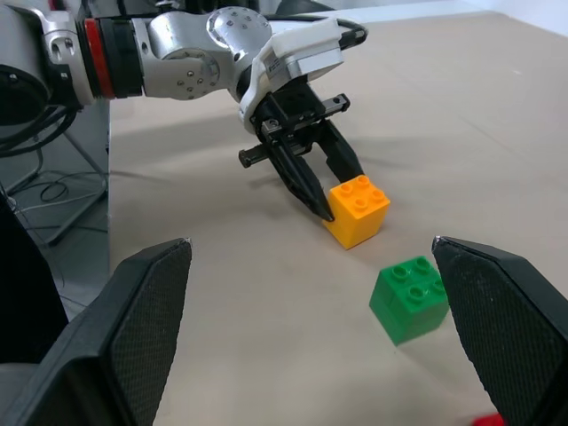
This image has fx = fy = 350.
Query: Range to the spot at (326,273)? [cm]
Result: 23.4 centimeters
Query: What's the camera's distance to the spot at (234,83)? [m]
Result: 0.283 meters
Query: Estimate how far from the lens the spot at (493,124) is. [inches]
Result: 15.0 inches
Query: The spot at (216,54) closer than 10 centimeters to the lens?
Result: no
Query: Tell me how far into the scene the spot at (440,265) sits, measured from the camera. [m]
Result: 0.100 meters
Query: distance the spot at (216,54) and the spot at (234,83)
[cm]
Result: 2.7 centimeters
